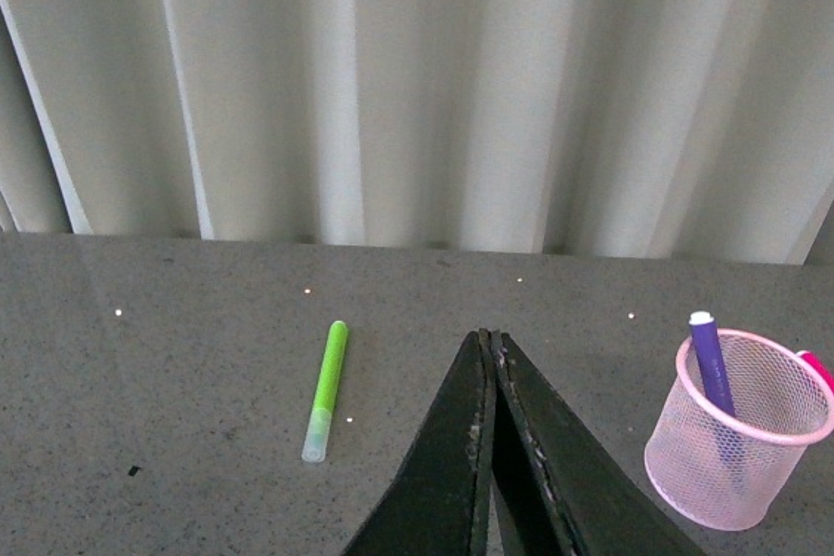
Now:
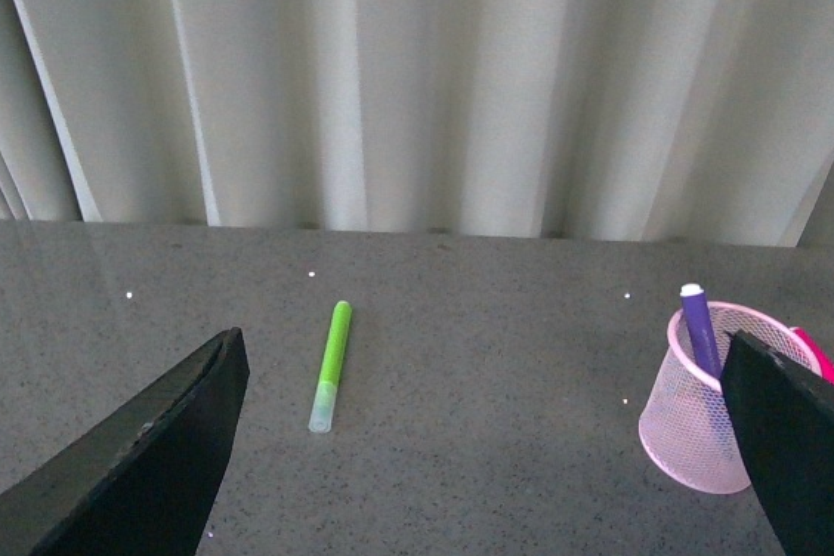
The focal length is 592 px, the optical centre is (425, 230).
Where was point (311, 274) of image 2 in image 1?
[306, 291]
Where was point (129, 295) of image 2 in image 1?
[118, 312]
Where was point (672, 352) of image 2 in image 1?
[680, 383]
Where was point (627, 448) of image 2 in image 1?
[633, 481]
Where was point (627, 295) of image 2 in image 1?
[631, 314]
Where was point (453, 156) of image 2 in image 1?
[453, 169]
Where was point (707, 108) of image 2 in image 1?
[714, 123]
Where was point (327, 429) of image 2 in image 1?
[321, 459]
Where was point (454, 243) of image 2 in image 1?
[454, 259]
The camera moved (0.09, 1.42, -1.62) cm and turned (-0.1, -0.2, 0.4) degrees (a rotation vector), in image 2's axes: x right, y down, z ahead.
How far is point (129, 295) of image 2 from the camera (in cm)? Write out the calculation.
Match in image 1: (118, 312)
Lens distortion: small
Without the rotation = (118, 312) rotated by (0.1, 0.2, -0.4) degrees = (121, 313)
Parallax in y = 313 - 295 = 18 px
Pixels from centre = 313 - 230 = 83 px
Depth = (focal length × move down - pixels from centre × move ahead) / parallax = (592 × 1.42 - 83 × (-1.62)) / 18 = (840.64 - (-134.46)) / 18 = 975.1 / 18 = 54.2 cm
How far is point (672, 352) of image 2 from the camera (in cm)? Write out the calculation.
Match in image 1: (680, 383)
Lens distortion: small
Without the rotation = (680, 383) rotated by (0.1, 0.2, -0.4) degrees = (683, 380)
Parallax in y = 380 - 352 = 28 px
Pixels from centre = 380 - 230 = 150 px
Depth = (focal length × move down - pixels from centre × move ahead) / parallax = (592 × 1.42 - 150 × (-1.62)) / 28 = (840.64 - (-243)) / 28 = 1083.64 / 28 = 38.7 cm
